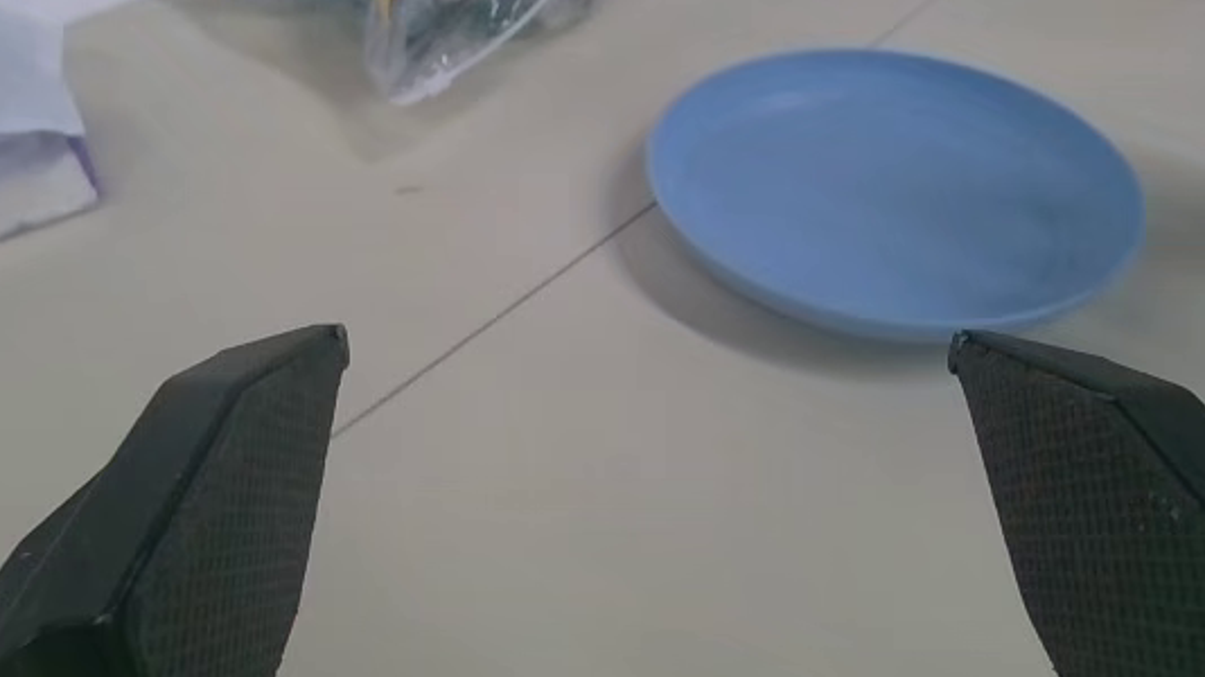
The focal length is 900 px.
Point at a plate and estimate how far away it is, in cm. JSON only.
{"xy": [896, 192], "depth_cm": 37.0}
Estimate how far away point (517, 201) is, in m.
0.39
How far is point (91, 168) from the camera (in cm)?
40.6
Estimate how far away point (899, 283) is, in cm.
32.5
